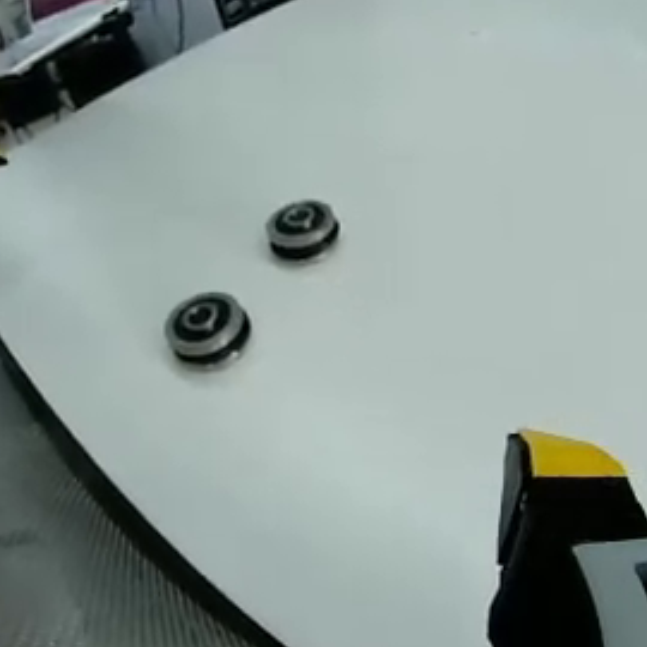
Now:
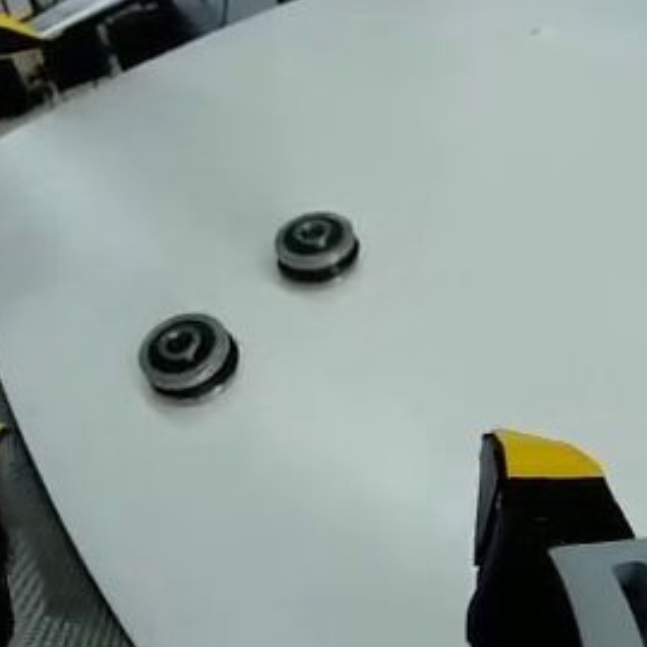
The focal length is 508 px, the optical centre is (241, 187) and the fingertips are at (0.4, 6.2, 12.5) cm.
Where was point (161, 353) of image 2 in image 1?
[185, 325]
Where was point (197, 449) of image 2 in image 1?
[226, 405]
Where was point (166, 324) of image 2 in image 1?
[187, 303]
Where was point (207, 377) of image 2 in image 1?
[225, 344]
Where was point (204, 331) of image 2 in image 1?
[221, 306]
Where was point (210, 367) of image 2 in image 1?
[227, 335]
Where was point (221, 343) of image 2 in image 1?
[236, 315]
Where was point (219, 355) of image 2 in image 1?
[234, 325]
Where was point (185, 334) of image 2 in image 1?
[204, 309]
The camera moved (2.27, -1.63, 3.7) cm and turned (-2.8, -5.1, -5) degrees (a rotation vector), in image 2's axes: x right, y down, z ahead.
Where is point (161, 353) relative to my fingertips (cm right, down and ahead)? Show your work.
Match in image 1: (185, 325)
Lens distortion: small
With the camera's turn undone = (185, 325) rotated by (2.8, 5.1, 5) degrees = (220, 295)
Parallax in x = 220 - 161 = 59 px
Pixels from centre = 220 - 241 = -21 px
Depth = (focal length · move right - pixels from centre · move ahead) / parallax = (508 · 2.27 - (-21) · 3.7) / 59 = (1153.16 - (-77.7)) / 59 = 1230.86 / 59 = 20.9 cm
Right of the camera ≈ -3.4 cm
Down from the camera ≈ 7.1 cm
Offset = (right, down, depth) - fingertips = (-3.4, 7.1, 20.9) - (0.4, 6.2, 12.5) = (-3.8, 0.9, 8.4) cm
If I closed now, would that point be between the fingertips? no
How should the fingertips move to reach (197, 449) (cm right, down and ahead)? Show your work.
Match in image 1: (226, 405)
Lens distortion: too large to triangulate
Depth ≈ 18.7 cm
Right of the camera ≈ -1.8 cm
Down from the camera ≈ 10.7 cm
Offset = (right, down, depth) - fingertips = (-1.8, 10.7, 18.7) - (0.4, 6.2, 12.5) = (-2.2, 4.5, 6.2) cm
If I closed now, would that point be between the fingertips? no
